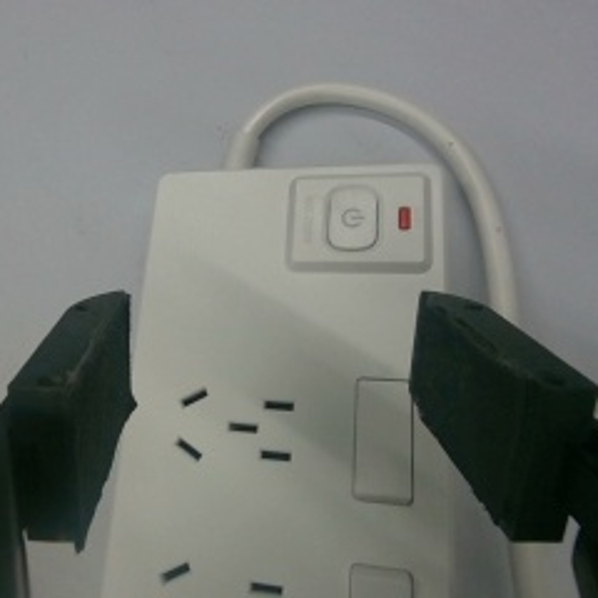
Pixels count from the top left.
- Measure the width of the power button located at x=352, y=223 from the image. In cm, please.
- 1.3 cm.
- How far is the power strip located at x=257, y=337 from the power button located at x=352, y=223 (cm)?
- 4.0 cm.
